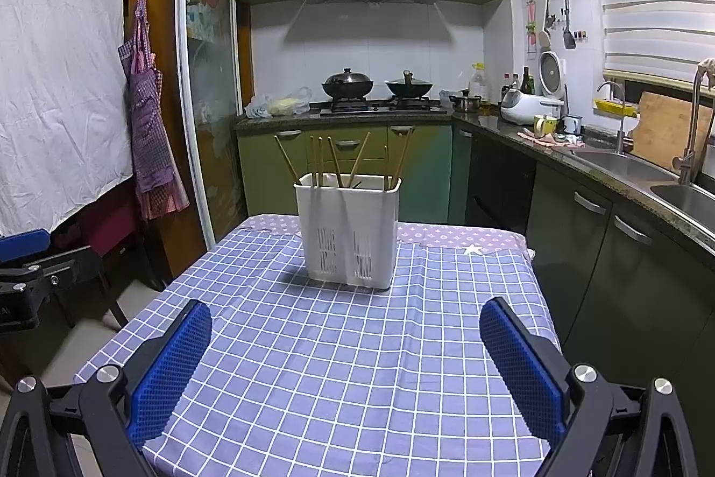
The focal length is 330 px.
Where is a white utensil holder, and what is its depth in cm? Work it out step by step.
Pixel: (348, 228)
Endpoints: (300, 226), (396, 233)
Apparent span = √((396 − 300)² + (233 − 226)²) = 96 px
Real span ≈ 14.0 cm
Depth = focal length × real span / apparent span = 330 × 14.0 / 96 = 48.1 cm
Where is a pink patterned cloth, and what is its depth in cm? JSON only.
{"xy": [429, 235], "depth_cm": 63.4}
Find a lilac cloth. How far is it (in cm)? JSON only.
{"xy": [339, 419], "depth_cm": 28.4}
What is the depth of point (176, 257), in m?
1.549
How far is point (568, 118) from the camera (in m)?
1.292
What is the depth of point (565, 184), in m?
0.850
